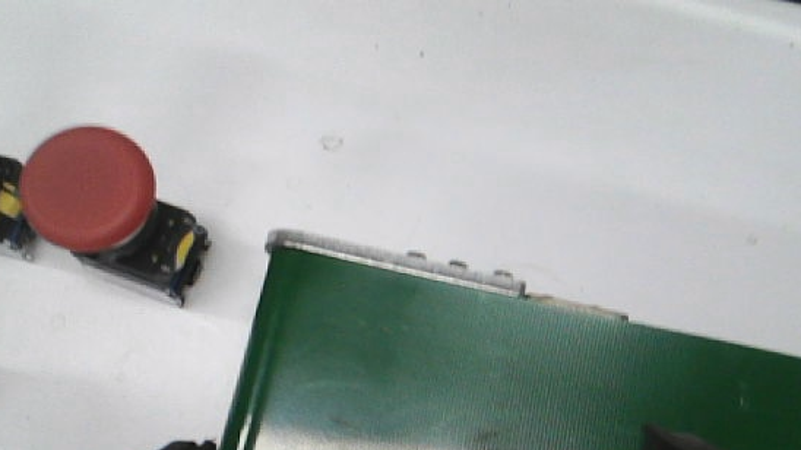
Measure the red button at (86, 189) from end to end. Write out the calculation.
Real size ≈ 3.8 cm
Opposite edges: (21, 189), (154, 189)
Size in the image = 154 − 21 = 133 px
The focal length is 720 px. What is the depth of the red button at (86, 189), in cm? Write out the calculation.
Distance from the camera = focal length × real size ÷ size in the image = 720 × 3.8 ÷ 133 = 20.6 cm
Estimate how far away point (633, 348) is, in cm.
21.7
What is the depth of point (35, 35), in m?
0.303
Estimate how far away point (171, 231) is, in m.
0.248
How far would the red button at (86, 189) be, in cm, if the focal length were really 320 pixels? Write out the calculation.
Distance from the camera = focal length × real size ÷ size in the image = 320 × 3.8 ÷ 133 = 9.1 cm
